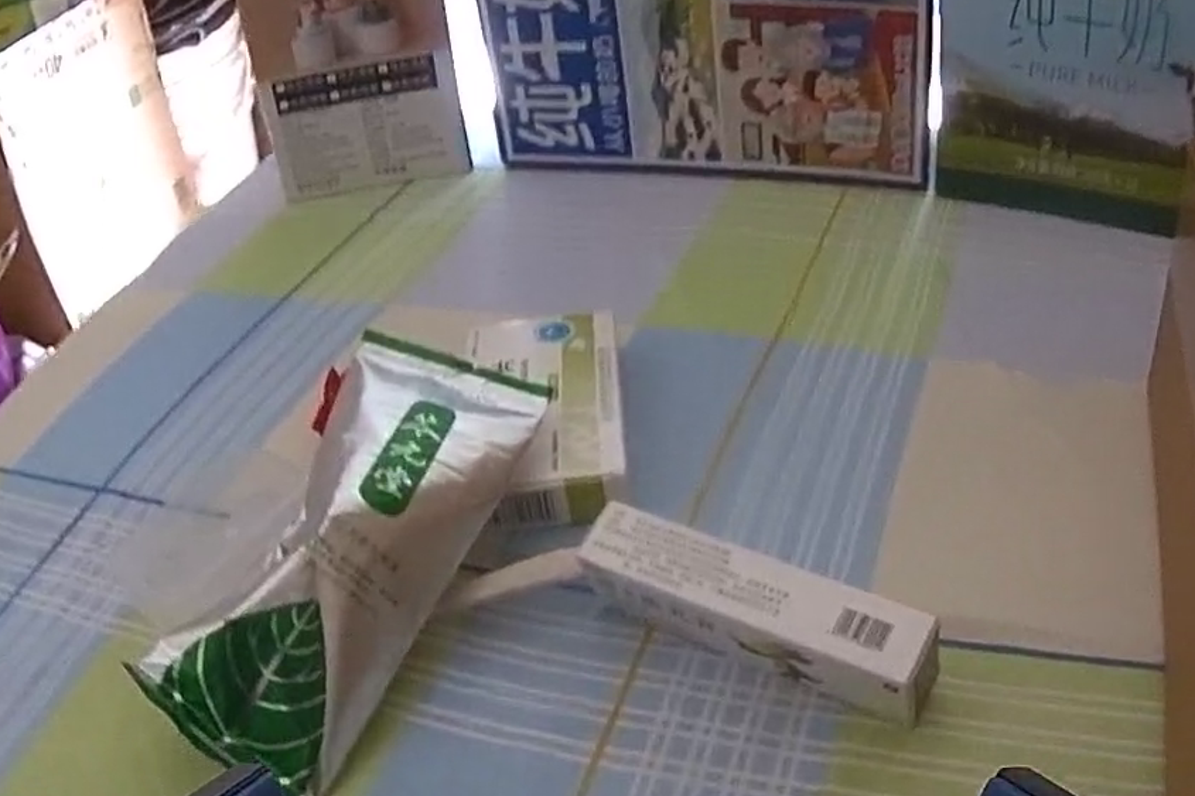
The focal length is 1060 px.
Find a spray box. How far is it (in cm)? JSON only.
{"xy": [866, 651], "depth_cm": 32.2}
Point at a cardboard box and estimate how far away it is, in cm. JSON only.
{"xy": [1117, 24], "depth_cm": 48.3}
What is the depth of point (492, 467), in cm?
39.5
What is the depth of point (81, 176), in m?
1.17
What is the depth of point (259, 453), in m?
0.48
